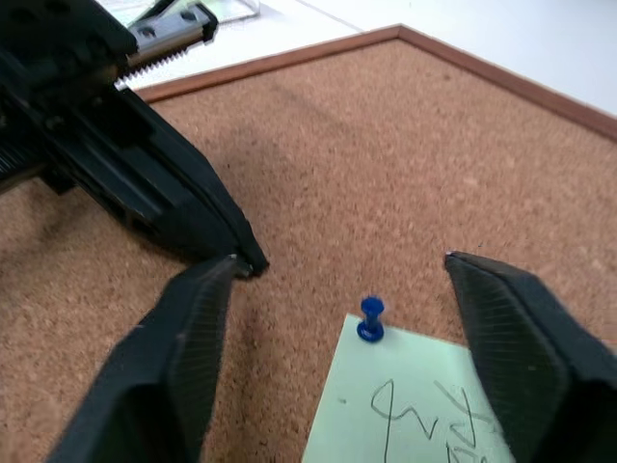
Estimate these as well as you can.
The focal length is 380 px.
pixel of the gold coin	Not in view.
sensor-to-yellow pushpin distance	Yellow pushpin not visible.
